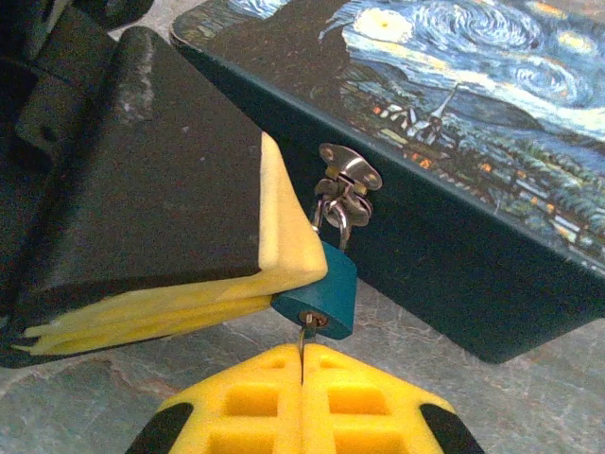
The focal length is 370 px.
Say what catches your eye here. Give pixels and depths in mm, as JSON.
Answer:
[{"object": "box hasp", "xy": [348, 172], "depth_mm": 112}, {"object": "key", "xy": [302, 347], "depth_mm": 89}, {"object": "padlock", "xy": [321, 284], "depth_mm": 97}]

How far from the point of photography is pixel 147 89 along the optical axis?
0.215 ft

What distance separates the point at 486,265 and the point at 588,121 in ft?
0.196

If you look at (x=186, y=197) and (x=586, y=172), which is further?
(x=586, y=172)

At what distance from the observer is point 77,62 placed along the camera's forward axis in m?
0.064

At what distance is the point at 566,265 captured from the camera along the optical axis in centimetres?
9.0

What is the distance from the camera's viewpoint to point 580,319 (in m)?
0.100

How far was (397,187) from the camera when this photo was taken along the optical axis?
109 millimetres

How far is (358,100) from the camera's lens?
11.6 centimetres

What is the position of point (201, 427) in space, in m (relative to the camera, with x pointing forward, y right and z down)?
(0.058, -0.017, 0.032)

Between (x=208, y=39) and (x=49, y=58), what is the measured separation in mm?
79

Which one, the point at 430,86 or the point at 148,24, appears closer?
the point at 430,86

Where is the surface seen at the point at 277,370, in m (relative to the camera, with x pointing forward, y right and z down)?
(0.077, -0.006, 0.030)

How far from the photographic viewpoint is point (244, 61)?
0.123 metres

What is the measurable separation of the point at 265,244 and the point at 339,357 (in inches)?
1.27

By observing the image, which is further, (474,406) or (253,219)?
(474,406)

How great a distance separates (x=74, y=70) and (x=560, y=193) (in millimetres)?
117

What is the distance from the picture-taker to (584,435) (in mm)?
135
